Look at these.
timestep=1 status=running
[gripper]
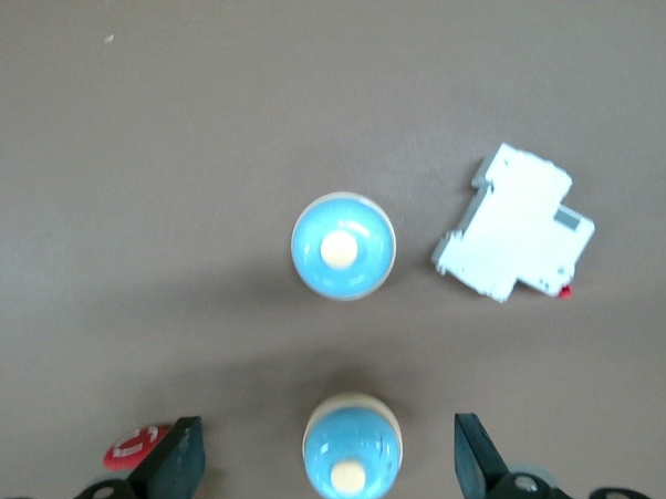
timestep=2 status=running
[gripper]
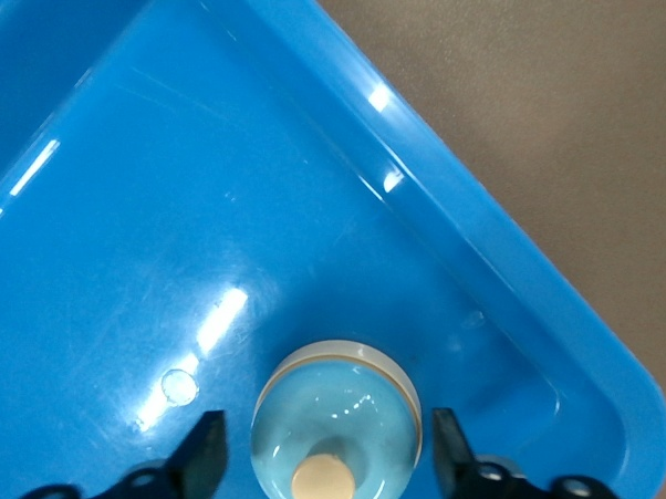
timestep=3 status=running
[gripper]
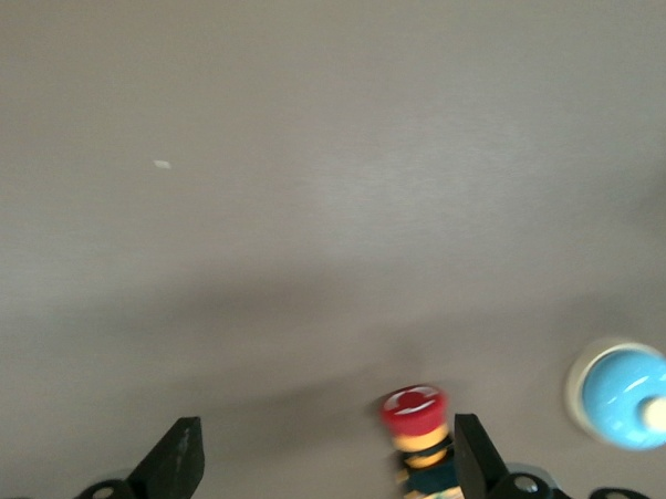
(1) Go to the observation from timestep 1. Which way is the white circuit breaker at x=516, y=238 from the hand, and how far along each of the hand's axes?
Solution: In the end effector's own frame, reaching the white circuit breaker at x=516, y=238 takes a move of 9.7 centimetres to the right, 6.7 centimetres up and 7.3 centimetres forward.
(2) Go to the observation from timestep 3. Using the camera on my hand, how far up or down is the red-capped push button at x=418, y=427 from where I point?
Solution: The vertical component of the red-capped push button at x=418, y=427's offset from the gripper axis, in the wrist image, is 3.8 centimetres down.
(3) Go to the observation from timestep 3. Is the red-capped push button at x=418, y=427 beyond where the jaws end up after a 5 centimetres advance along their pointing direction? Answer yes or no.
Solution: Yes.
